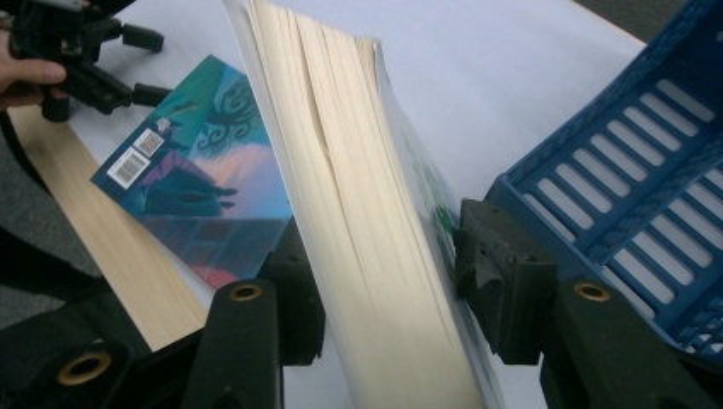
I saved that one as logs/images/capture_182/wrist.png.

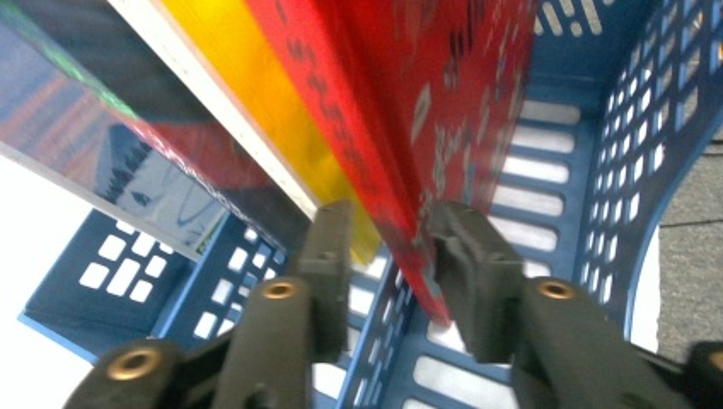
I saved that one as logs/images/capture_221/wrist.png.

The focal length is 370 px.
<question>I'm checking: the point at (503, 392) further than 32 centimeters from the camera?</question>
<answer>no</answer>
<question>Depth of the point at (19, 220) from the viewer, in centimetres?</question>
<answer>33.4</answer>
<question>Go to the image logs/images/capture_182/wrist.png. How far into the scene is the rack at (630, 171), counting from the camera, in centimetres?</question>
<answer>34.0</answer>
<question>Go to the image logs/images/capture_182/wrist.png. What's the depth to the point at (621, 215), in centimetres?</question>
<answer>32.4</answer>
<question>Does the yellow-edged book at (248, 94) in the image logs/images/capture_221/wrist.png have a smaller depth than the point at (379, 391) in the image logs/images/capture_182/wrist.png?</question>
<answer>no</answer>
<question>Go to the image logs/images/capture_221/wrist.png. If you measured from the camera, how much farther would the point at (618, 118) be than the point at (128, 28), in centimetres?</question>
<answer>10.0</answer>
